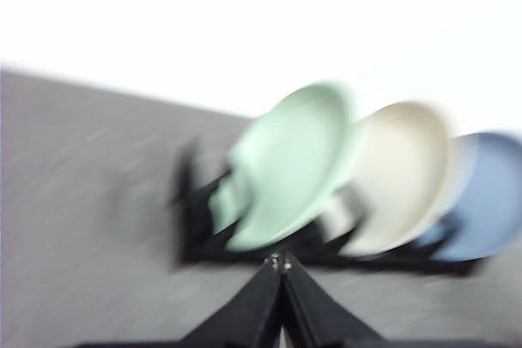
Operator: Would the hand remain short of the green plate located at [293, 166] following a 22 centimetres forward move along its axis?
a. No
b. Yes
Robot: b
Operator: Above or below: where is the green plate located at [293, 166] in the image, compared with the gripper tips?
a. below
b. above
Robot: b
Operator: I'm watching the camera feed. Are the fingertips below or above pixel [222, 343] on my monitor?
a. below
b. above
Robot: b
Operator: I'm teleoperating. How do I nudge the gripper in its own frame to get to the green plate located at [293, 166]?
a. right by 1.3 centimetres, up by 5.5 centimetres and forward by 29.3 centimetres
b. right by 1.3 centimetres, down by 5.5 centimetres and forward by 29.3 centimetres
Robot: b
